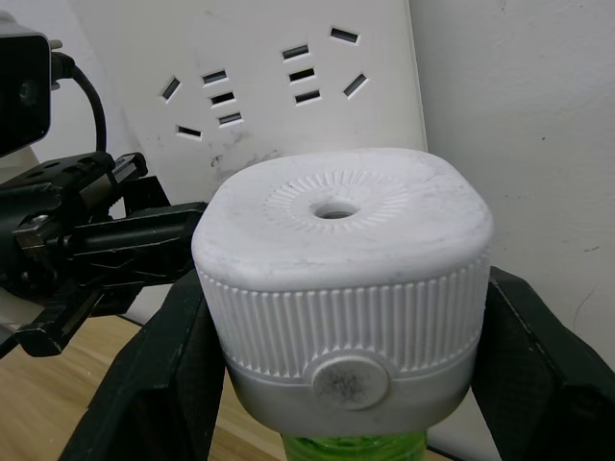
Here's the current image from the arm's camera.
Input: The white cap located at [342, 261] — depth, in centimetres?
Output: 5.7 centimetres
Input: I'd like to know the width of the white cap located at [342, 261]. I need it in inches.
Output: 2.0 inches
